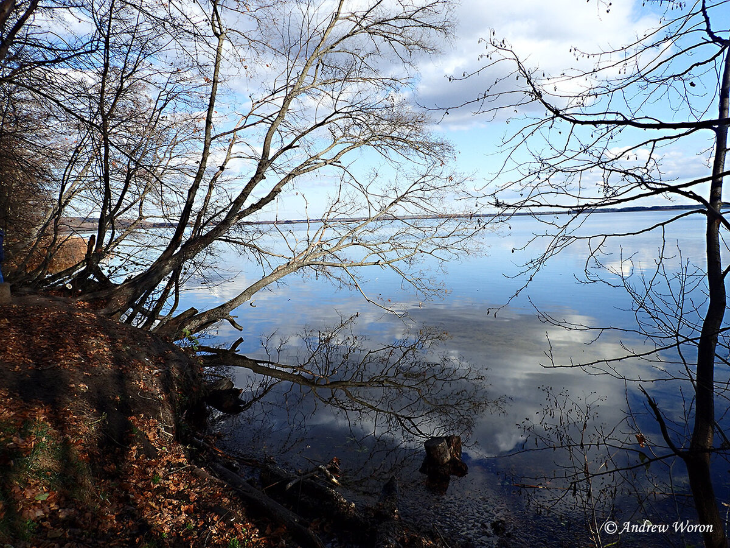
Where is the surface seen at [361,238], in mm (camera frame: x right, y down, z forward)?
(-102, -1067, 13562)

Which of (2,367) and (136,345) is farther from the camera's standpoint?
(136,345)

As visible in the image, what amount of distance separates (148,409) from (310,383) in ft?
18.3

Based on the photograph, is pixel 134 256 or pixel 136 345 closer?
pixel 136 345

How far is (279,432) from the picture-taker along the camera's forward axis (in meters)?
8.95

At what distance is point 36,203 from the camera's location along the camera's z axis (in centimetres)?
1428

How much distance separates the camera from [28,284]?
425 inches

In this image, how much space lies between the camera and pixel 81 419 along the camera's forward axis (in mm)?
5078

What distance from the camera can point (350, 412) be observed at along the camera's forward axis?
32.7 feet

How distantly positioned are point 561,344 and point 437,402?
6329 mm

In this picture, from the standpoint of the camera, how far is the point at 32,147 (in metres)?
8.76

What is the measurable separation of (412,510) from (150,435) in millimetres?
3641

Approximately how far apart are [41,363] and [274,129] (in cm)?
837

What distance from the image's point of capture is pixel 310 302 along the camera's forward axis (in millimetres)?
22719

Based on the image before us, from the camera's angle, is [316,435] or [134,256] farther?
[134,256]

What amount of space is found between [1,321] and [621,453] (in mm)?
10555

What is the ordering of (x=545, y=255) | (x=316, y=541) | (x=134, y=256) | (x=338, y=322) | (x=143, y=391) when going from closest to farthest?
(x=545, y=255) → (x=316, y=541) → (x=143, y=391) → (x=134, y=256) → (x=338, y=322)

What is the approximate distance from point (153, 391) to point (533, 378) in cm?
922

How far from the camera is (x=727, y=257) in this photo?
19.7 m

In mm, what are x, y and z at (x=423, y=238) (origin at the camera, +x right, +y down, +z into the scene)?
(1742, -1038, 13195)

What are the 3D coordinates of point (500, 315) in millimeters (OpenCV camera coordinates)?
(5690, 1744, 18609)

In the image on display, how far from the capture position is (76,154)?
413 inches

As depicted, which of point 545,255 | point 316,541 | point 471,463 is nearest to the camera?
point 545,255
